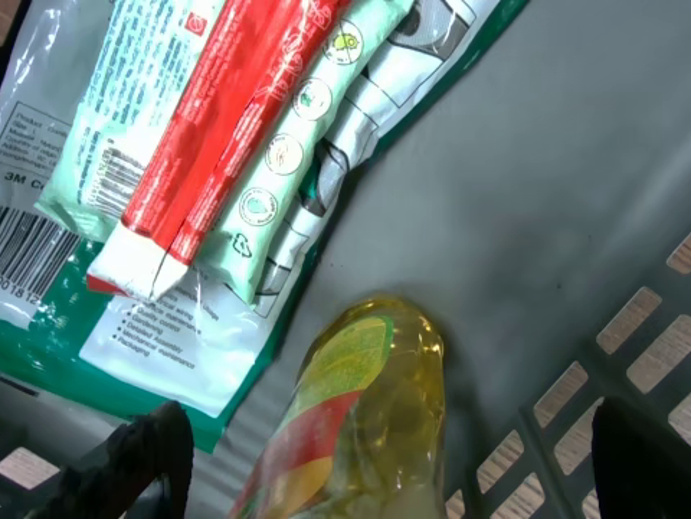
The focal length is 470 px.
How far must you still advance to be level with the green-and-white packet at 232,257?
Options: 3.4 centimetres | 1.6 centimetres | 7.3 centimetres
7.3 centimetres
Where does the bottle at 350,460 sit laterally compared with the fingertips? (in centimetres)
Left 1.0 centimetres.
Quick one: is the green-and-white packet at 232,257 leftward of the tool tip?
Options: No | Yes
Yes
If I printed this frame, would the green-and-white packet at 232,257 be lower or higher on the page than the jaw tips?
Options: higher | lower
higher
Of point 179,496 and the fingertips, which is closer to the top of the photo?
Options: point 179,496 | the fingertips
the fingertips
